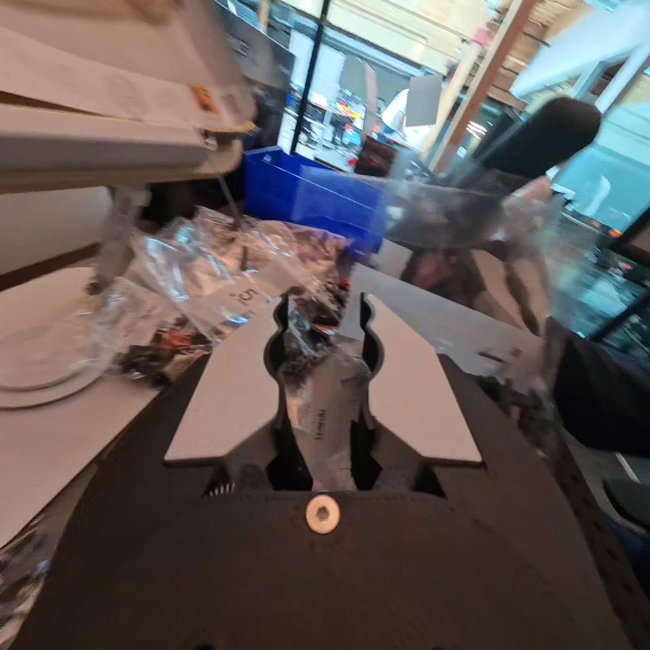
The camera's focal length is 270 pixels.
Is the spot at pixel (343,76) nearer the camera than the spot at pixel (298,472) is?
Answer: No
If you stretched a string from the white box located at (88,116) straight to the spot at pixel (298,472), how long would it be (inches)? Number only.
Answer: 9.3
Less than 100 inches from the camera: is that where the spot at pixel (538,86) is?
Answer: No
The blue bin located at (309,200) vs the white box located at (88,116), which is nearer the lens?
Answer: white box
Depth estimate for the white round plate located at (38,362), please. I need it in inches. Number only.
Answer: 7.8
